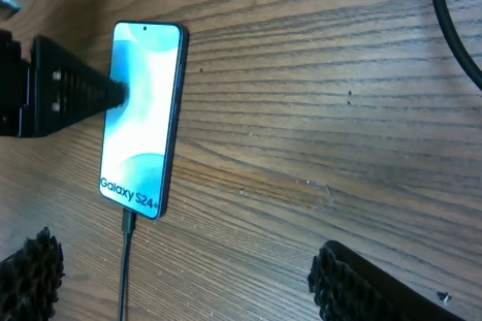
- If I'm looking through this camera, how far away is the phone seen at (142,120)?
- It's about 27.6 cm away.
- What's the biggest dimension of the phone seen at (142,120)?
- Best guess, 15.7 cm.
